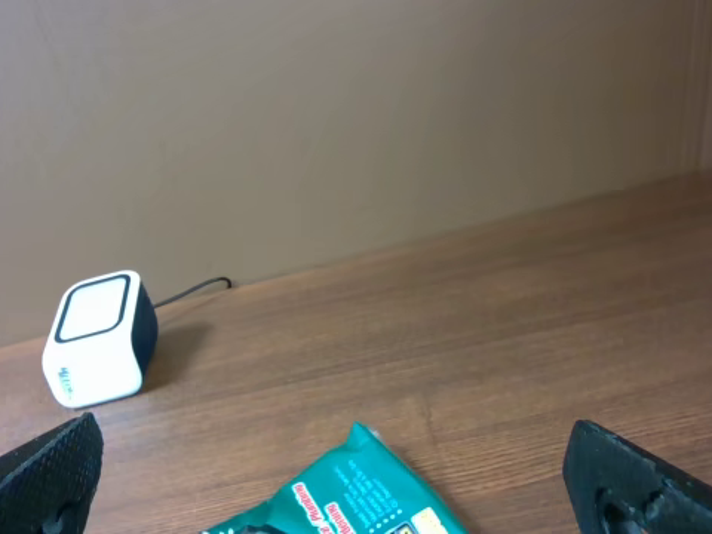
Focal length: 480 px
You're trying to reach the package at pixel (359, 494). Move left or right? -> Right, as far as I can tell.
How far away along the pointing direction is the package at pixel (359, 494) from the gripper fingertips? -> Around 0.120 metres to go.
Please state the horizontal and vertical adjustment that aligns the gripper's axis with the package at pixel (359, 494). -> Go 0.014 metres right and 0.158 metres down.
